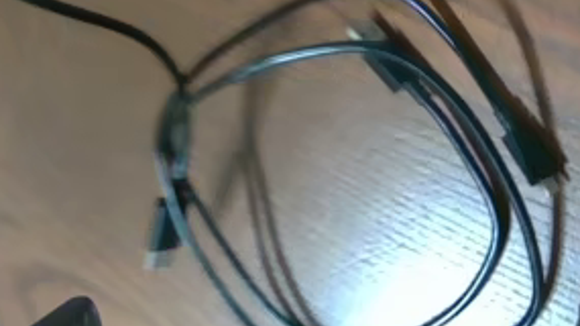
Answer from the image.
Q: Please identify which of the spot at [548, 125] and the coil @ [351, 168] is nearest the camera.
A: The spot at [548, 125] is closer to the camera.
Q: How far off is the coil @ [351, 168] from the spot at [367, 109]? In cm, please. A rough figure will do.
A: The distance is about 3 centimetres.
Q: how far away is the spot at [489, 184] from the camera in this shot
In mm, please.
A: 255 millimetres from the camera.
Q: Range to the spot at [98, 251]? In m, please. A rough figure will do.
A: I'd estimate 0.39 metres.
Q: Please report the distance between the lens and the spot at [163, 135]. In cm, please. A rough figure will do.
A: Roughly 35 centimetres.
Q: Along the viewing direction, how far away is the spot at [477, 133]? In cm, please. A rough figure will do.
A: The depth is 26 centimetres.
